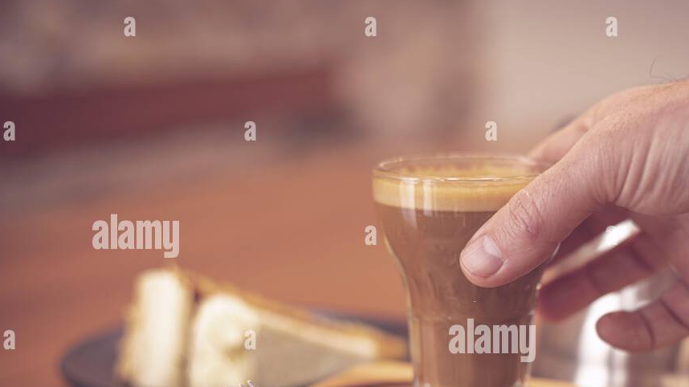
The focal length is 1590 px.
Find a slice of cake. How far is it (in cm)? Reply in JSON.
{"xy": [234, 341], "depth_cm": 70.6}
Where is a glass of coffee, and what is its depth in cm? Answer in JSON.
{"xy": [450, 304], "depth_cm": 58.7}
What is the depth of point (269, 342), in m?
0.72
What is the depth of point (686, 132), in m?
0.55
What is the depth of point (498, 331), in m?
0.59
